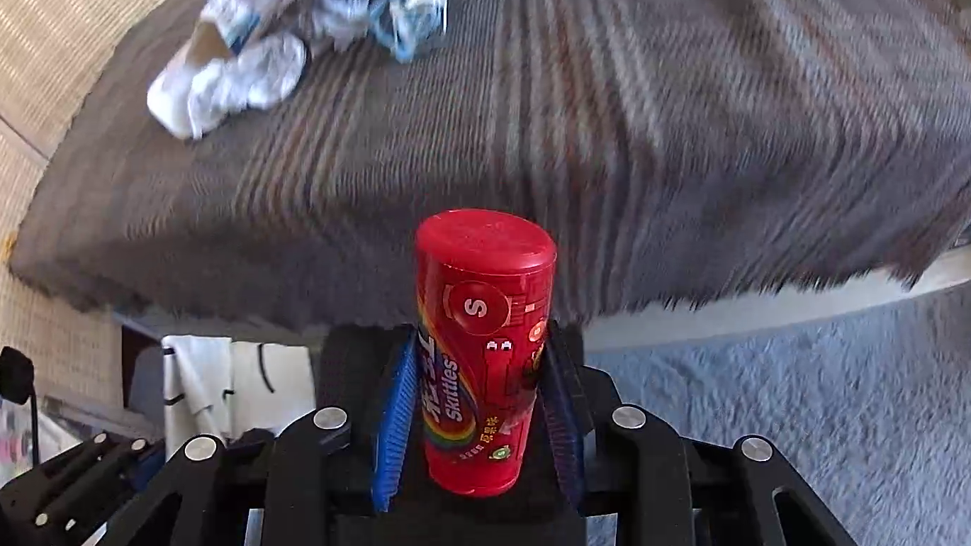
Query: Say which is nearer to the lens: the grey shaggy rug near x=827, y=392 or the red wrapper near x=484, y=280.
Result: red wrapper
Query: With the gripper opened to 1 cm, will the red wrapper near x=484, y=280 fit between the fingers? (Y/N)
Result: N
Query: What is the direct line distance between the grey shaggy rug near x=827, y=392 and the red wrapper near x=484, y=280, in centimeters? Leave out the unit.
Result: 51.9
